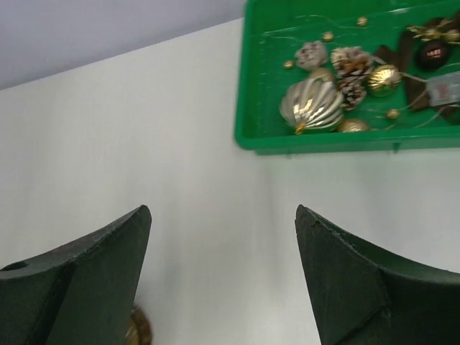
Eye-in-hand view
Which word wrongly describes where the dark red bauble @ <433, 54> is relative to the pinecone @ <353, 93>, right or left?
Left
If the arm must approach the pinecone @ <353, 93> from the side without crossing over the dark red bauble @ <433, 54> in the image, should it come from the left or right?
Left
